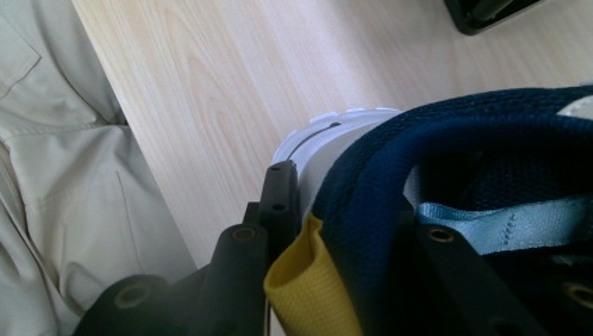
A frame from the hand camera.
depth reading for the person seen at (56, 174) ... 325 mm
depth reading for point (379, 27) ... 233 mm
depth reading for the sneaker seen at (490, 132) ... 83 mm
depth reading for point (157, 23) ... 246 mm
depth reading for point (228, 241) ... 71 mm
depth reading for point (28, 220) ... 300 mm
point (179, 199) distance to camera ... 251 mm
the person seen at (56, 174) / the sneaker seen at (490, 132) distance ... 395 mm
